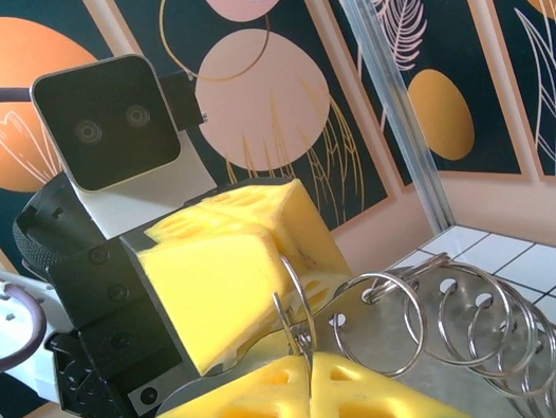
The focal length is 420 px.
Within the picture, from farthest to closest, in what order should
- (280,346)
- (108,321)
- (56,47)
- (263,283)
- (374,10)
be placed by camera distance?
(374,10) > (56,47) > (108,321) > (280,346) > (263,283)

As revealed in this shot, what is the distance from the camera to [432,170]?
861 mm

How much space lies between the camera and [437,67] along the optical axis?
710 millimetres

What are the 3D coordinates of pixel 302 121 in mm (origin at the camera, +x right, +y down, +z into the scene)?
(49, -168, 806)

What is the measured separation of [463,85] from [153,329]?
0.678 metres

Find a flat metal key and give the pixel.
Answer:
[381,331]

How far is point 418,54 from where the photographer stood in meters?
0.738

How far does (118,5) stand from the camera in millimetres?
694

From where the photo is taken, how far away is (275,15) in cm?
76.8

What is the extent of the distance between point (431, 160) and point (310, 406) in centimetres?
85.9

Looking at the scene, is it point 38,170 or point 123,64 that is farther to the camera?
point 38,170

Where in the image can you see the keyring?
[310,319]

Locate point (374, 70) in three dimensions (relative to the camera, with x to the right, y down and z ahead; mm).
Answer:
(191, -272, 822)

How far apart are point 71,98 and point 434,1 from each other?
0.654m

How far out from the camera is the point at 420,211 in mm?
897

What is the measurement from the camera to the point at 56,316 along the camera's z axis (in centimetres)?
27.6

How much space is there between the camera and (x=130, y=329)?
5.88 inches

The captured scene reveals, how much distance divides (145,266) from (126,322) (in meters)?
0.056

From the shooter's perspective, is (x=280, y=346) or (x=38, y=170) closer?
(x=280, y=346)
